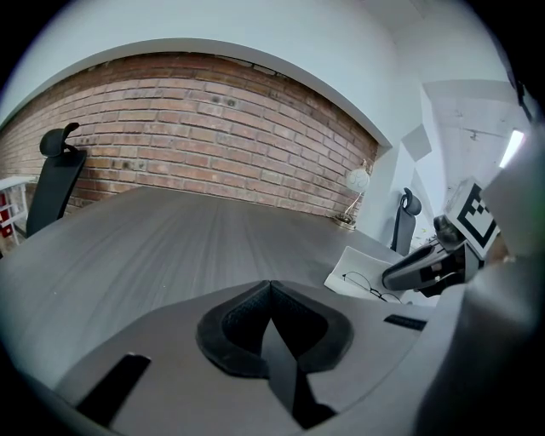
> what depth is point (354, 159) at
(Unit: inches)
28.6 inches.
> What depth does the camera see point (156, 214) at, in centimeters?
25.8 centimeters.
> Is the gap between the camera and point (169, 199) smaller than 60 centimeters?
Yep.
